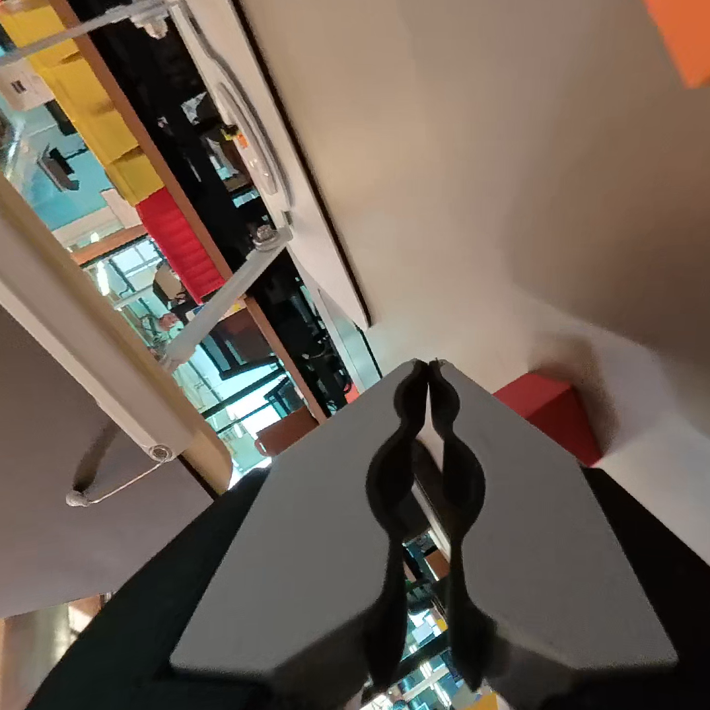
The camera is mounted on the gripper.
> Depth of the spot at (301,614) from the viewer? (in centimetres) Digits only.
6.8
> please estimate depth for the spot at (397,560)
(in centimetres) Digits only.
7.4
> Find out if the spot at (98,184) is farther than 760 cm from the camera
nope
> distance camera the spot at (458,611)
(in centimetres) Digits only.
6.9
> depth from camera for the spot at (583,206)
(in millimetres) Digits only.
99
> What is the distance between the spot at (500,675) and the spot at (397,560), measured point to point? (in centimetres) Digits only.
2.1
